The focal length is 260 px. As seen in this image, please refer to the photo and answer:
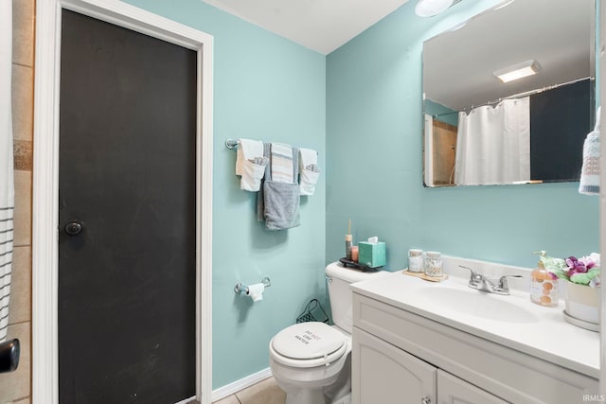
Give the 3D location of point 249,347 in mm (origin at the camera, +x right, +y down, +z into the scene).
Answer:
(-340, 926, 1641)

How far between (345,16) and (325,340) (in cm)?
186

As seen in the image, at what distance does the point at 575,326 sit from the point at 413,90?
123 cm

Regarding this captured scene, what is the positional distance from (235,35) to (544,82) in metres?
1.57

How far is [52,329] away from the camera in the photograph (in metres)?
1.10

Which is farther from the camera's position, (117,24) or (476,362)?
(117,24)

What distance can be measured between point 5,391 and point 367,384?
1.31m

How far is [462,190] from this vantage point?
1.26 meters

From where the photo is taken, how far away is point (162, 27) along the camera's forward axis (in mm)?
1326

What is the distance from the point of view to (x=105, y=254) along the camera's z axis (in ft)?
4.15

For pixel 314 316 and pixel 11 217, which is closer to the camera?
pixel 11 217

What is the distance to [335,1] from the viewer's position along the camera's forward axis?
1467mm

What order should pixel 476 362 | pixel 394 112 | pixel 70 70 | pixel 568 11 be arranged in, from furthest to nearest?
pixel 394 112 → pixel 70 70 → pixel 568 11 → pixel 476 362

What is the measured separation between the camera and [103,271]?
126cm

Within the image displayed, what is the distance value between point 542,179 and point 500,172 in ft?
0.47

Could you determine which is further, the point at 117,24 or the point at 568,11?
the point at 117,24

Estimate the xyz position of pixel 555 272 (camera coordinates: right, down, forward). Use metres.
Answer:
(0.84, 0.24, 0.86)

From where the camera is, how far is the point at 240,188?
1.59 m

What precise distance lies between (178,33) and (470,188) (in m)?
1.69

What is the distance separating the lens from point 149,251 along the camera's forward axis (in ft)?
4.52

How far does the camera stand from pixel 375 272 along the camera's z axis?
1494 millimetres

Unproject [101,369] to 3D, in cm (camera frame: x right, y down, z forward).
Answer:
(-98, 82, 126)

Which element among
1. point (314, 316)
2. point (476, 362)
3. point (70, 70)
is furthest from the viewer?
point (314, 316)
